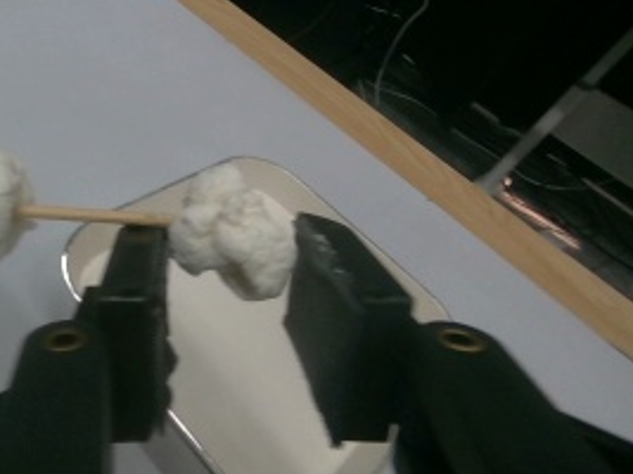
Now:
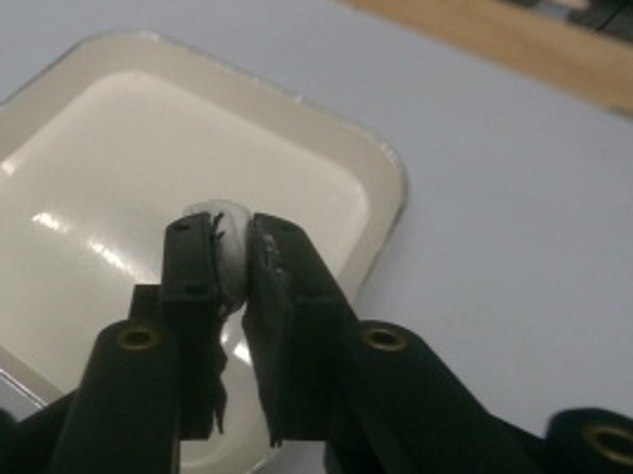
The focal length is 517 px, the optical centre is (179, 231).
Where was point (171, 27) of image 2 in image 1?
[290, 165]
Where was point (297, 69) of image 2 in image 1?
[379, 230]
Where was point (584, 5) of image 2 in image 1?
[576, 247]
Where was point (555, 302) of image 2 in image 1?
out of view
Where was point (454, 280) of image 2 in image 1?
hidden
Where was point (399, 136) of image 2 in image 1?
[449, 308]
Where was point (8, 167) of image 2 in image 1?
hidden
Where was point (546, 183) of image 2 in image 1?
[555, 382]
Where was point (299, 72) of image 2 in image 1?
[381, 233]
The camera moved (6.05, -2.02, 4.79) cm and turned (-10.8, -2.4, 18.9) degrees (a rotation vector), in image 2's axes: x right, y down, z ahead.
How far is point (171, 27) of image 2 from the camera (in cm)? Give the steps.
In image 1: (290, 165)
Lens distortion: small
Without the rotation = (290, 165) rotated by (10.8, 2.4, -18.9) degrees = (273, 24)
Disparity in x = 273 − 171 = 102 px
Pixels from centre = 273 − 179 = 94 px
Depth = (focal length × move right − pixels from centre × move ahead) ÷ disparity = (517 × 6.05 − 94 × 4.79) ÷ 102 = (3127.85 − 450.26) ÷ 102 = 2677.59 ÷ 102 = 26.3 cm
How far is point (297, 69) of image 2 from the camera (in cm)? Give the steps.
In image 1: (379, 230)
Lens distortion: small
Without the rotation = (379, 230) rotated by (10.8, 2.4, -18.9) degrees = (382, 60)
Disparity in x = 382 − 297 = 85 px
Pixels from centre = 382 − 179 = 203 px
Depth = (focal length × move right − pixels from centre × move ahead) ÷ disparity = (517 × 6.05 − 203 × 4.79) ÷ 85 = (3127.85 − 972.37) ÷ 85 = 2155.48 ÷ 85 = 25.4 cm
